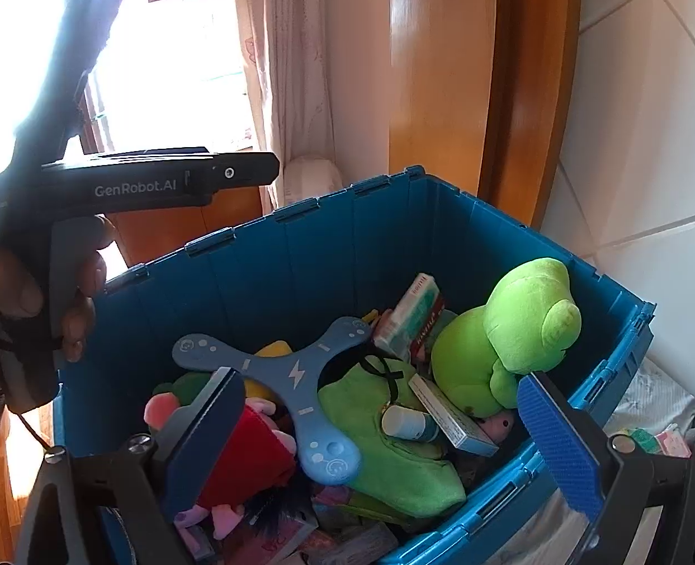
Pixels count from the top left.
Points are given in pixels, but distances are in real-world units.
Let me check the distance from pixel 610,320 to pixel 367,499. A rough figure will do.
Answer: 13 inches
Checking: how far is pixel 175,277 from my camera right now? A rough figure will do.
Answer: 15 inches
From the camera, how far is pixel 151,380? A rough figure will do.
Answer: 16 inches
need distance pixel 587,299 to pixel 539,261
A rough figure will do.
Answer: 3 inches
How far is pixel 539,261 from me, looking through this camera? A rough figure will do.
Answer: 13 inches
How far off is pixel 587,299 from whoever took this picture? A rough figure will do.
Answer: 13 inches
